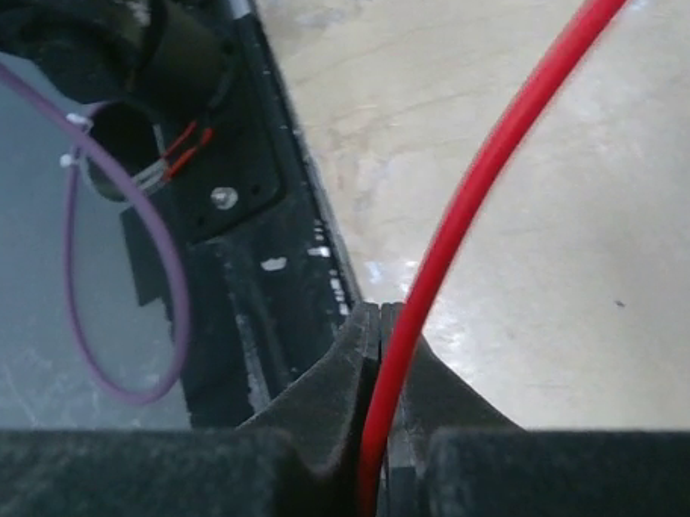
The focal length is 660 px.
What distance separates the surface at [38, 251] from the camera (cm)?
Close to 46.1 cm.
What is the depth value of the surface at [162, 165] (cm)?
The depth is 41.4 cm.
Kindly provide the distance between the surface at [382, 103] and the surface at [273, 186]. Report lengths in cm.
It's about 7.6 cm.
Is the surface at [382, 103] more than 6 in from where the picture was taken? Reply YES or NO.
YES.
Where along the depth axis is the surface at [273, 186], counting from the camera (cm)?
Roughly 36.9 cm from the viewpoint.
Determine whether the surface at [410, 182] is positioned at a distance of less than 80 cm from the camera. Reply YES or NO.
YES.
